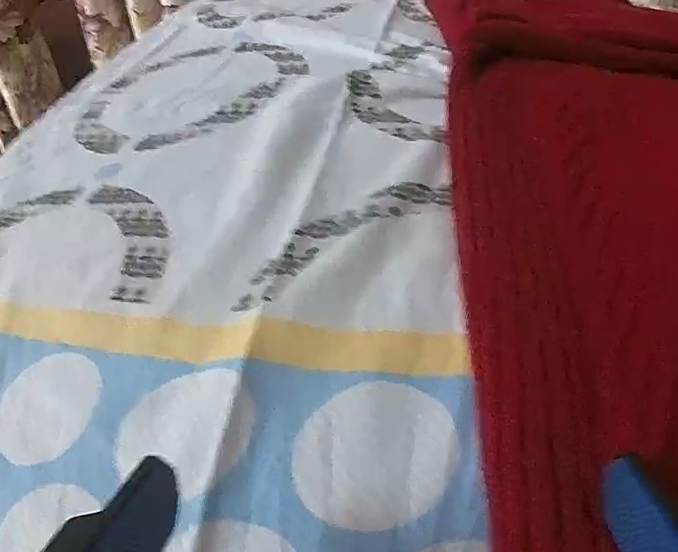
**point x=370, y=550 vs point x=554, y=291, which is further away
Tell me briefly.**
Farther: point x=554, y=291

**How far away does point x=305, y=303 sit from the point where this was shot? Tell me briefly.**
19.6 centimetres, roughly.

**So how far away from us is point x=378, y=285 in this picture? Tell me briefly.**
Close to 19.8 centimetres.

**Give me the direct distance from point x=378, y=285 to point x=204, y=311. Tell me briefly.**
Approximately 6.5 centimetres.

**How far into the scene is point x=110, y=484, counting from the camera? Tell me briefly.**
That's 15.0 centimetres.

